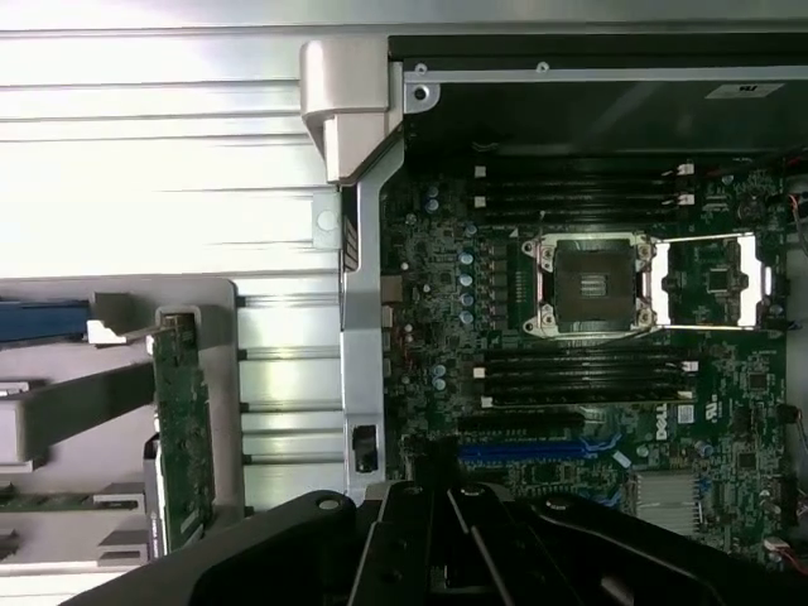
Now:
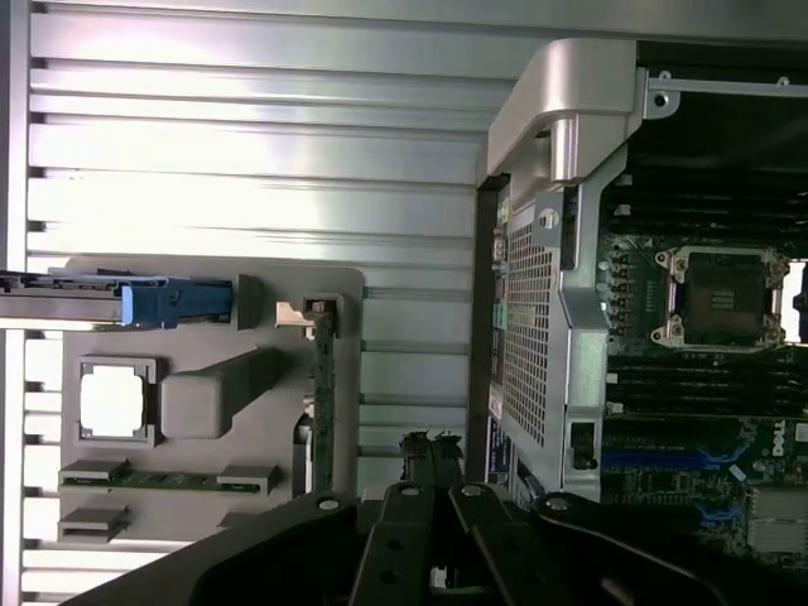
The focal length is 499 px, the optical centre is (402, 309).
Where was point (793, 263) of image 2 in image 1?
[659, 244]
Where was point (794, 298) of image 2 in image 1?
[663, 279]
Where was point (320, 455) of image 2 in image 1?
[176, 468]
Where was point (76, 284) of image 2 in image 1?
out of view
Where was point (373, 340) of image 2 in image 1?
[253, 348]
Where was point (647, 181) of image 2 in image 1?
[506, 171]
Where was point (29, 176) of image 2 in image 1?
out of view
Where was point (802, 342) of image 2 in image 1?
[673, 324]
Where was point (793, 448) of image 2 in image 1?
[676, 431]
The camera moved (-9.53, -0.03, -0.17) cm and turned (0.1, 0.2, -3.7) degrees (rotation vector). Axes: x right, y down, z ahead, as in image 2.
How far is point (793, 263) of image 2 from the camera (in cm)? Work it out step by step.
Match in image 1: (659, 244)
Lens distortion: small
Without the rotation = (659, 244) rotated by (-0.1, -0.2, 3.7) degrees = (660, 262)
Shift in x = 660 - 793 = -133 px
Pixels from centre = 660 - 402 = 258 px
Depth = (focal length · move right - pixels from centre · move ahead) / shift = (499 · (-9.53) - 258 · (-0.17)) / (-133) = (-4755.47 - (-43.86)) / (-133) = -4711.61 / (-133) = 35.4 cm
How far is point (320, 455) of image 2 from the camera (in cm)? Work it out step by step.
Match in image 1: (176, 468)
Lens distortion: small
Without the rotation = (176, 468) rotated by (-0.1, -0.2, 3.7) degrees = (164, 454)
Shift in x = 164 - 320 = -156 px
Pixels from centre = 164 - 402 = -238 px
Depth = (focal length · move right - pixels from centre · move ahead) / shift = (499 · (-9.53) - (-238) · (-0.17)) / (-156) = (-4755.47 - 40.46) / (-156) = -4795.93 / (-156) = 30.7 cm
